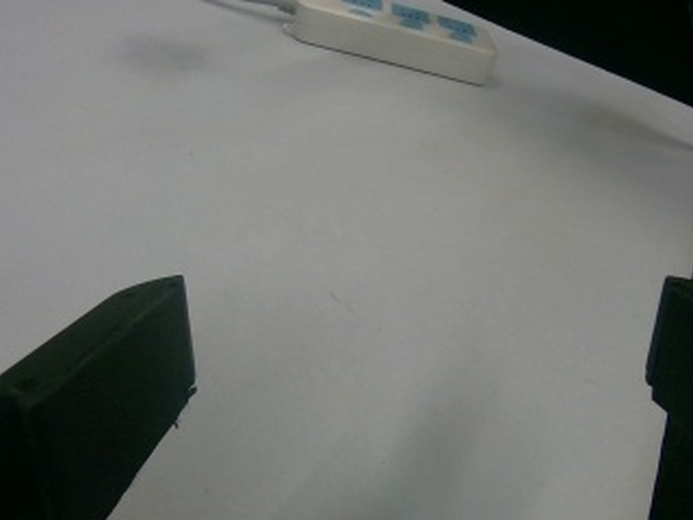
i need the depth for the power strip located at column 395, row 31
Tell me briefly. About 36.8 centimeters.
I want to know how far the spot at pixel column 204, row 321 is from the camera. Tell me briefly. Somewhere near 17.7 centimeters.
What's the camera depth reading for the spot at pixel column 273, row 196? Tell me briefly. Depth: 23.7 centimeters.
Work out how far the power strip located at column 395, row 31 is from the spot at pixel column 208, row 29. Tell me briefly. Looks like 14.3 centimeters.
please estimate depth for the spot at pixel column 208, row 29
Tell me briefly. 36.3 centimeters or so.
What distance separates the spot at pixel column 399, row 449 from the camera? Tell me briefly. Approximately 15.5 centimeters.
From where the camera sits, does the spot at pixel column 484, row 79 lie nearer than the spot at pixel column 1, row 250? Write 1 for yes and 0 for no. 0
